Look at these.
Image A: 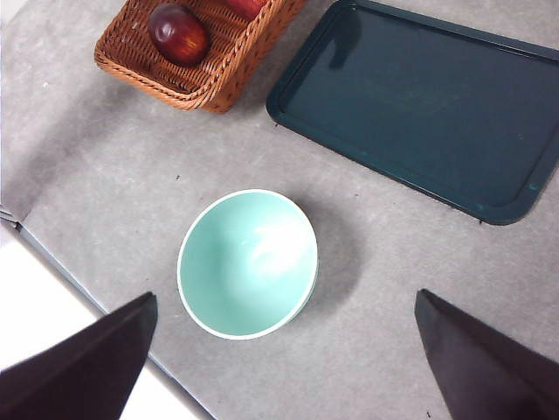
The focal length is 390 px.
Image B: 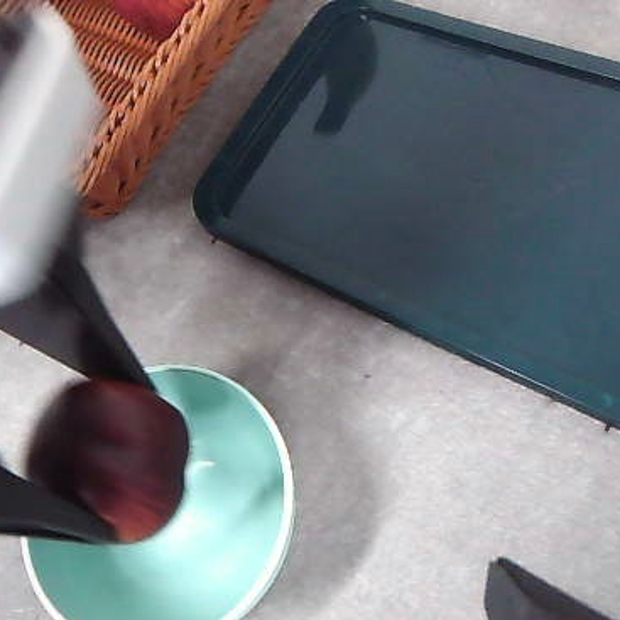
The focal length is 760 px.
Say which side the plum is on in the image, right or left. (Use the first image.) left
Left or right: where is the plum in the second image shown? left
